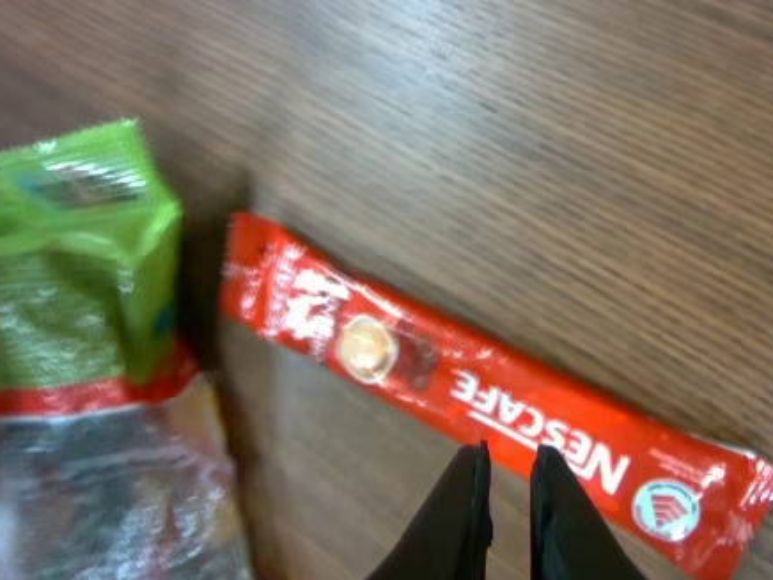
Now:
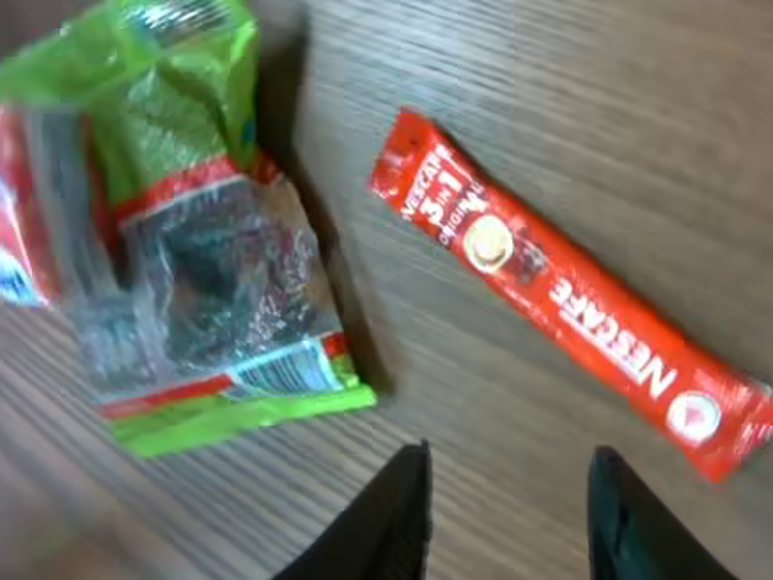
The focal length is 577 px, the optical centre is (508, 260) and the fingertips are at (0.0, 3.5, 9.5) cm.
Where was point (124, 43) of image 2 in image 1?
[12, 200]
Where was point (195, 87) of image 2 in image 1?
[92, 279]
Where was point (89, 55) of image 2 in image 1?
out of view
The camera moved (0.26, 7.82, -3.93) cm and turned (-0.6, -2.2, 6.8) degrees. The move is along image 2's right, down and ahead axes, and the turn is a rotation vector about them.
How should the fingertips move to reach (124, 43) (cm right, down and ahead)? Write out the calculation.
In image 1: (12, 200)
Lens distortion: small
With the camera's turn undone = (12, 200) rotated by (0.6, 2.2, -6.8) degrees = (45, 252)
Shift in y = 252 - 43 = 209 px
Pixels from centre = 252 - 260 = -8 px
Depth = (focal length * move down - pixels from centre * move ahead) / shift = (577 * 7.82 - (-8) * (-3.93)) / 209 = (4512.14 - 31.44) / 209 = 4480.7 / 209 = 21.4 cm
Right of the camera ~ -14.4 cm
Down from the camera ~ -8.2 cm
Offset = (right, down, depth) - fingertips = (-14.4, -8.2, 21.4) - (0.0, 3.5, 9.5) = (-14.4, -11.7, 11.9) cm
Is that point where the fingertips would close? no
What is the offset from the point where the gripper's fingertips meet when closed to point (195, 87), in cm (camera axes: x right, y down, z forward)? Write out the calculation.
In image 1: (92, 279)
Lens distortion: small
With the camera's turn undone = (92, 279) rotated by (0.6, 2.2, -6.8) degrees = (130, 319)
Shift in y = 319 - 87 = 232 px
Pixels from centre = 319 - 260 = 59 px
Depth = (focal length * move down - pixels from centre * move ahead) / shift = (577 * 7.82 - 59 * (-3.93)) / 232 = (4512.14 - (-231.87)) / 232 = 4744.01 / 232 = 20.4 cm
Right of the camera ~ -11.2 cm
Down from the camera ~ -6.2 cm
Offset = (right, down, depth) - fingertips = (-11.2, -6.2, 20.4) - (0.0, 3.5, 9.5) = (-11.2, -9.7, 10.9) cm
Is that point where the fingertips would close? no
